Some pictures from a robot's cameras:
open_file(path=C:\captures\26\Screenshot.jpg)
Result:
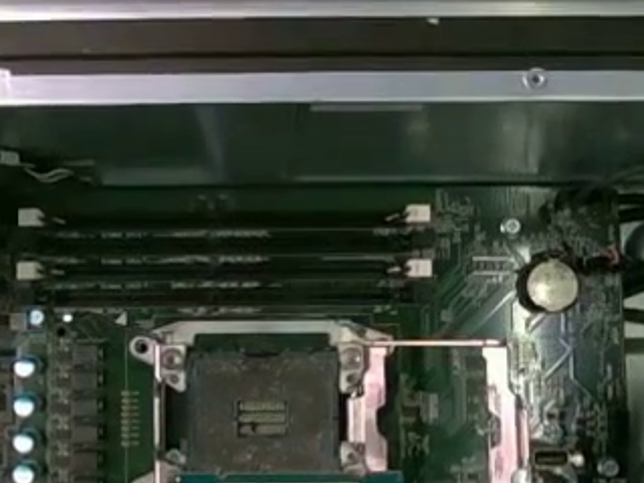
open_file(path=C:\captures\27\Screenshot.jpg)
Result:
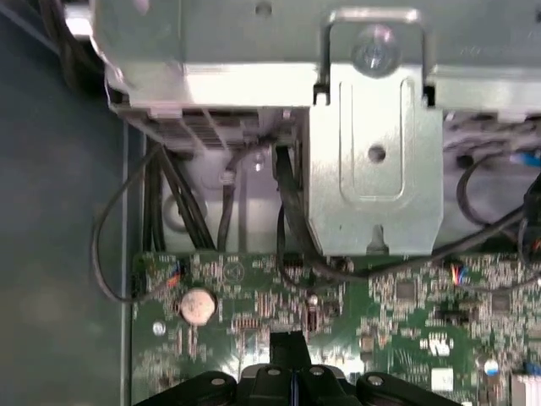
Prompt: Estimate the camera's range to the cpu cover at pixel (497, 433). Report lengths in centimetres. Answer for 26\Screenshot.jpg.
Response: About 30.7 cm.

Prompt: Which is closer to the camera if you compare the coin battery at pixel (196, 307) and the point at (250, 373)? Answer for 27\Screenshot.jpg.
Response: The point at (250, 373).

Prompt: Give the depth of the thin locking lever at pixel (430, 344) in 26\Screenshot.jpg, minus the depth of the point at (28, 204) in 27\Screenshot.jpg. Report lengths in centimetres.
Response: 20.2 cm.

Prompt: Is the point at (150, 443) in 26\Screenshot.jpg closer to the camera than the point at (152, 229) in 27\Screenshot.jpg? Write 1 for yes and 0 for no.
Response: 0

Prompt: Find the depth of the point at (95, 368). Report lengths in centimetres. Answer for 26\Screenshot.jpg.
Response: About 30.0 cm.

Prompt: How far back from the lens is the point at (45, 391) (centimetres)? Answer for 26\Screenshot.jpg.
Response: About 30.3 cm.

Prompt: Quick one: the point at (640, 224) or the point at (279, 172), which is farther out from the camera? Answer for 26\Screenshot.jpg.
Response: The point at (640, 224).

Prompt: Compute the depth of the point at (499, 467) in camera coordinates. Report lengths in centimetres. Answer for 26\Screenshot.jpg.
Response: About 31.6 cm.

